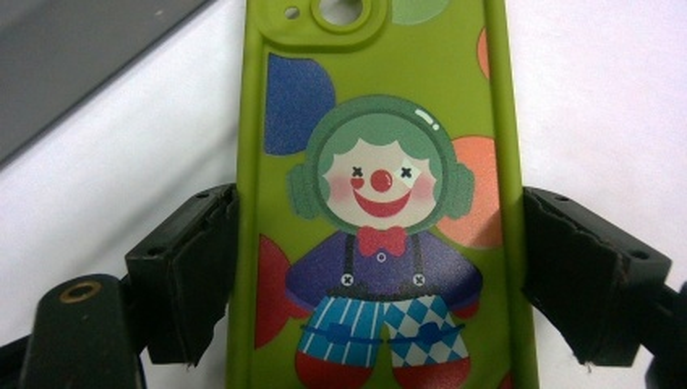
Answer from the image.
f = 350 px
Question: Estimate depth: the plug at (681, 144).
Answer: I don't see any plug in this image.

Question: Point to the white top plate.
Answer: I'd need a view that shows the white top plate, and this one doesn't.

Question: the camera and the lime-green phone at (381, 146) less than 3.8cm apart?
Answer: No

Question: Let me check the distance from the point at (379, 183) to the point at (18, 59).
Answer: The segment joining the point at (379, 183) and the point at (18, 59) has a length of 11.9cm.

